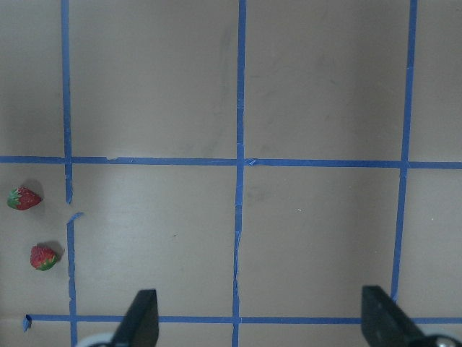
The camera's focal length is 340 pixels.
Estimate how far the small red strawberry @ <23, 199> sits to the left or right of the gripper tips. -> 29.9 cm left
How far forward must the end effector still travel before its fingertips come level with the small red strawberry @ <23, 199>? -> 29.2 cm
